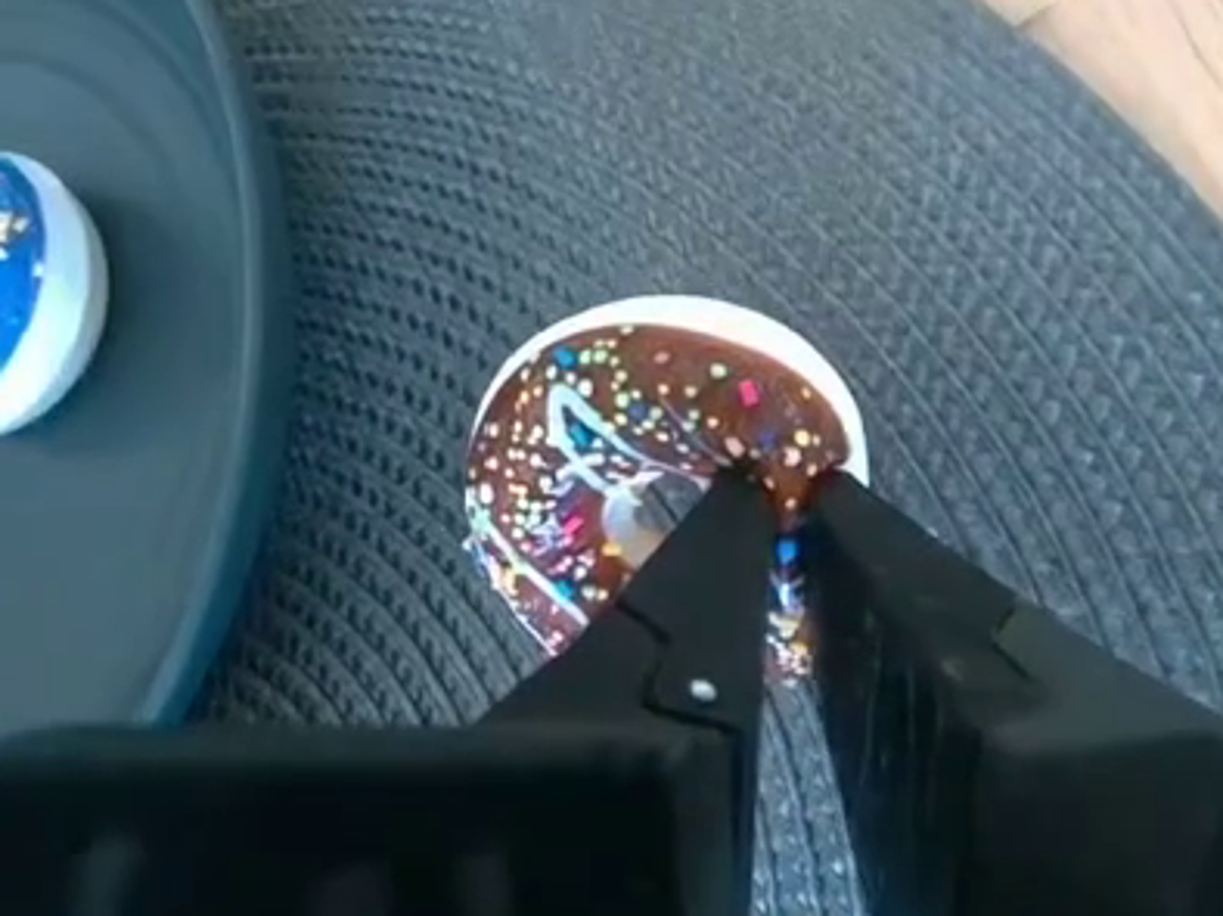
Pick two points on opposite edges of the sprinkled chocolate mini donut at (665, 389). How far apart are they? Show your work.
Real span: about 4.3 cm
Opposite edges: (473, 532), (814, 352)
Apparent span = sqrt((814 - 473)^2 + (532 - 352)^2) = 386 px
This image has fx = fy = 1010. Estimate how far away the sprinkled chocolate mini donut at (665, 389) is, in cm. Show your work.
Depth = focal length * real span / apparent span = 1010 * 4.3 / 386 = 11.3 cm
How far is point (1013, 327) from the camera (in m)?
0.131
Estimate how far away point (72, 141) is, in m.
0.180
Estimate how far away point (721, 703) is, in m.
0.062
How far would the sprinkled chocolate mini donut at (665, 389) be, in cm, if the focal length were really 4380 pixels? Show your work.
Depth = focal length * real span / apparent span = 4380 * 4.3 / 386 = 48.8 cm
